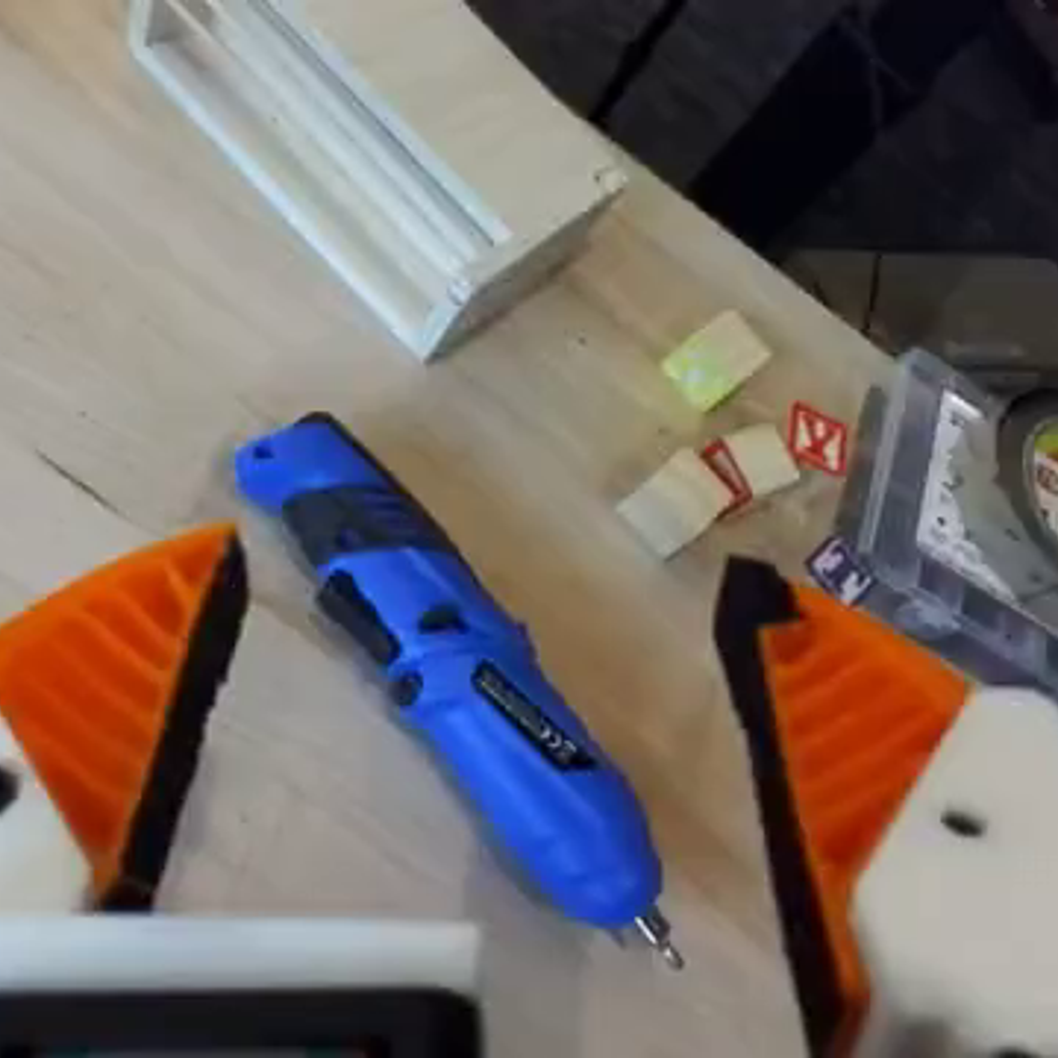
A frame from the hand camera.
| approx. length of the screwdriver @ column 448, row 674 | 23 centimeters |
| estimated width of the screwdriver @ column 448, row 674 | 5 centimeters |
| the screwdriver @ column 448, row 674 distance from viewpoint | 35 centimeters |
